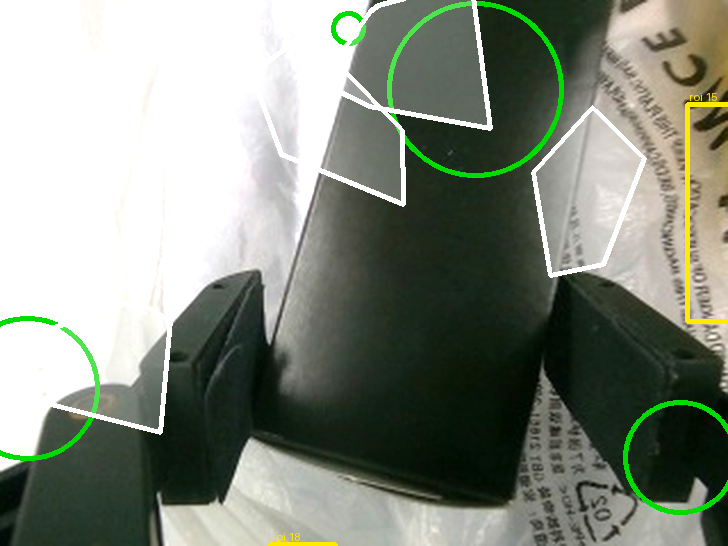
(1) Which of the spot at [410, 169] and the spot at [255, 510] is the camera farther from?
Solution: The spot at [255, 510]
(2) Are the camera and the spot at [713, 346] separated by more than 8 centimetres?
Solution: Yes
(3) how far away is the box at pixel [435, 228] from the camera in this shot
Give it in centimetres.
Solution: 8.7 centimetres
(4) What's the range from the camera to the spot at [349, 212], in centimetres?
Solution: 8.9 centimetres
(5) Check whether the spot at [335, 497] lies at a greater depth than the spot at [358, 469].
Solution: Yes
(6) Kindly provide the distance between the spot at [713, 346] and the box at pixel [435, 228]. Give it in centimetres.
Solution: 9.1 centimetres
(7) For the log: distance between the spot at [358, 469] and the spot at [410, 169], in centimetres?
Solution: 5.2 centimetres
